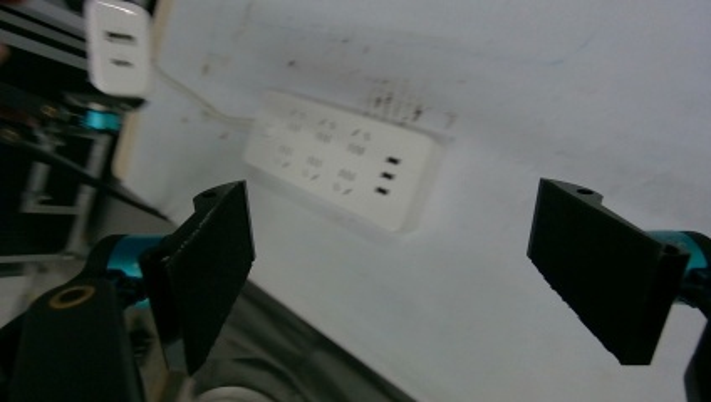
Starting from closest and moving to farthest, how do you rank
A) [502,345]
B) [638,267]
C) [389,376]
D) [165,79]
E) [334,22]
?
1. [638,267]
2. [502,345]
3. [389,376]
4. [334,22]
5. [165,79]

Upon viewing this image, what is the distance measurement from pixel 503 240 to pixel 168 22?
0.60 meters

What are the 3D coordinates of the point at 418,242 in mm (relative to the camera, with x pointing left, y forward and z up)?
(-57, 330, -38)

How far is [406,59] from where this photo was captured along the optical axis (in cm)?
35.2

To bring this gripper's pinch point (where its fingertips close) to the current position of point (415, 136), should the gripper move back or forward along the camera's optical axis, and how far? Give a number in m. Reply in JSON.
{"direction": "forward", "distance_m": 0.196}

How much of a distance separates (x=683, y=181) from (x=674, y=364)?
0.12 meters

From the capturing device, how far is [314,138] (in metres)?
0.37

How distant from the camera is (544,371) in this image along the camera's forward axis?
0.27 metres

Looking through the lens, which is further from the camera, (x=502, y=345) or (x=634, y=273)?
(x=502, y=345)

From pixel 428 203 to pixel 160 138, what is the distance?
44.6 cm

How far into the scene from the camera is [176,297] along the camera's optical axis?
0.07 meters

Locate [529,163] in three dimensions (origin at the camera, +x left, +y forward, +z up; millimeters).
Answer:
(-138, 288, 30)

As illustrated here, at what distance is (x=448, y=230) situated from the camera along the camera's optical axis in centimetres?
31.6

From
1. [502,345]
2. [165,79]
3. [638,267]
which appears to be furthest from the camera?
[165,79]

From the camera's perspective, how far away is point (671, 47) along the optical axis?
9.77 inches

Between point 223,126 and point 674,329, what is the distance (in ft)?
1.60

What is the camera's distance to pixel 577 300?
0.294ft

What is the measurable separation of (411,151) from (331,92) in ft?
0.45

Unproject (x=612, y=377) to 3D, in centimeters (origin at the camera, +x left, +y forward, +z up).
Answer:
(-17.7, 24.8, -12.2)

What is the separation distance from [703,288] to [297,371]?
0.38m

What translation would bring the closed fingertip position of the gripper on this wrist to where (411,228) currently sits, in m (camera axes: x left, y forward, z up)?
(-0.042, 0.217, -0.019)

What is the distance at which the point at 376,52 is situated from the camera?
0.37 meters

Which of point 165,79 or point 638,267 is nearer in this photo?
point 638,267

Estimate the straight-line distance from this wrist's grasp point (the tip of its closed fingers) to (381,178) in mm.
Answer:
213

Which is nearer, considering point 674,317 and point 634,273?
point 634,273

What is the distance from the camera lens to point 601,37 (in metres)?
0.27

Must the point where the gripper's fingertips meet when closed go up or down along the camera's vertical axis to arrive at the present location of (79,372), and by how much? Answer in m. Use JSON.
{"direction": "down", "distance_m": 0.017}
